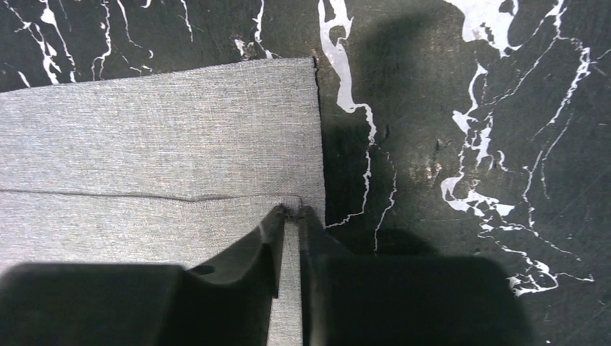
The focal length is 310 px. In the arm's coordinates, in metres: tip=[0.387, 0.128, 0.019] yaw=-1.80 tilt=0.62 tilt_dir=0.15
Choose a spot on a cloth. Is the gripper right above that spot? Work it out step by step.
Cloth: at (153, 161)
Spot straight below the gripper: (292, 208)
Offset right in the picture ≈ -0.074 m
Offset up in the picture ≈ 0.020 m
Picture right, in the arm's axes = (cos(yaw), sin(yaw)) = (cos(-1.80), sin(-1.80)) = (-0.227, -0.974)
Picture up, in the arm's axes = (-sin(yaw), cos(yaw)) = (0.974, -0.227)
Move = offset right × picture right + offset up × picture up = -0.074 × (-0.227, -0.974) + 0.020 × (0.974, -0.227) = (0.036, 0.068) m
Target = tip + move = (0.387, 0.128) + (0.036, 0.068) = (0.423, 0.196) m
Length of the move = √(0.036² + 0.068²) = 0.077 m
Lined up (within 0.02 m)? 0.077 ≥ 0.02, so no
